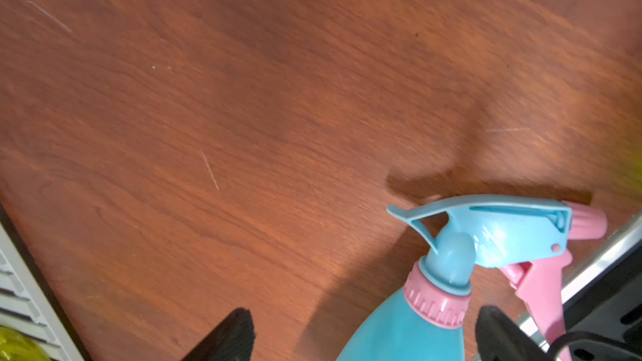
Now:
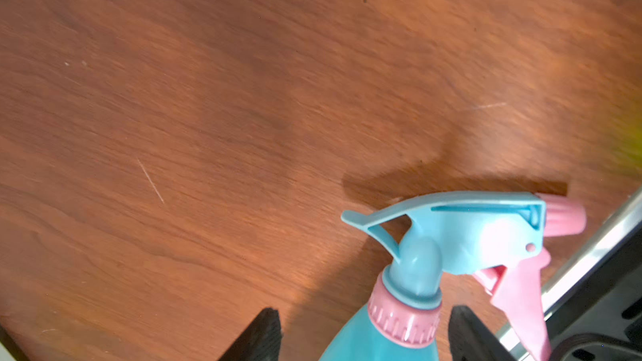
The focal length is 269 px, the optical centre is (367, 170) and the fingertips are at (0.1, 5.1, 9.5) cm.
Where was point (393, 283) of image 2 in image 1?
[430, 271]
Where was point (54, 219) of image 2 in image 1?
[118, 198]
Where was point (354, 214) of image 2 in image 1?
[397, 209]
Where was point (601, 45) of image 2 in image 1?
[614, 86]
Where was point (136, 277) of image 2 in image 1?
[183, 254]
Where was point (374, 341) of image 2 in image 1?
[404, 324]
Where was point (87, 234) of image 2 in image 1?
[145, 212]
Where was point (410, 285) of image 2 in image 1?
[445, 273]
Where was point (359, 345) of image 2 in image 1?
[390, 326]
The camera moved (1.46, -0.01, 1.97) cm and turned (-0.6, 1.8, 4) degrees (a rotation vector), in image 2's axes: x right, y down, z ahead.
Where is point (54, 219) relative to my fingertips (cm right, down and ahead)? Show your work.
In image 1: (118, 198)
Lens distortion: small
Without the rotation = (118, 198) rotated by (0.6, -1.8, -4) degrees = (105, 214)
Shift in x = 105 - 54 = 51 px
Pixels from centre = 105 - 367 = -262 px
Depth = (focal length * move right - pixels from centre * move ahead) / shift = (269 * 1.46 - (-262) * 1.97) / 51 = (392.74 - (-516.14)) / 51 = 908.88 / 51 = 17.8 cm
Right of the camera = (x - centre x) * depth / focal length = (54 - 367) * 17.8 / 269 = -20.7 cm
Down from the camera = (y - centre y) * depth / focal length = (219 - 170) * 17.8 / 269 = 3.2 cm
Offset = (right, down, depth) - fingertips = (-20.7, 3.2, 17.8) - (0.1, 5.1, 9.5) = (-20.8, -1.9, 8.3) cm
Is that point where the fingertips would close? no
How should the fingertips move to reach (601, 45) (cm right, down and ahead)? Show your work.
In image 1: (614, 86)
Lens distortion: small, but non-square pixels can throw off triangulation
Depth by eye: about 8.9 cm
Right of the camera: about 7.8 cm
Down from the camera: about -3.9 cm
Offset = (right, down, depth) - fingertips = (7.8, -3.9, 8.9) - (0.1, 5.1, 9.5) = (7.7, -9.0, -0.6) cm
Is that point where the fingertips would close? no
